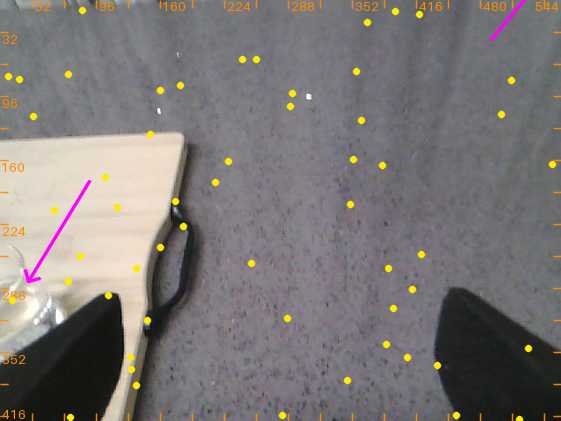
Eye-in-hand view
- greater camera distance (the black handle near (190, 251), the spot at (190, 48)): The spot at (190, 48)
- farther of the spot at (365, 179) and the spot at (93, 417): The spot at (365, 179)
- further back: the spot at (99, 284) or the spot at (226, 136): The spot at (226, 136)
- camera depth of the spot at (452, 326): 10.8 cm
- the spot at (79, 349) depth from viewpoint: 9.1 cm
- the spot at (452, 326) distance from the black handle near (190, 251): 26.1 cm
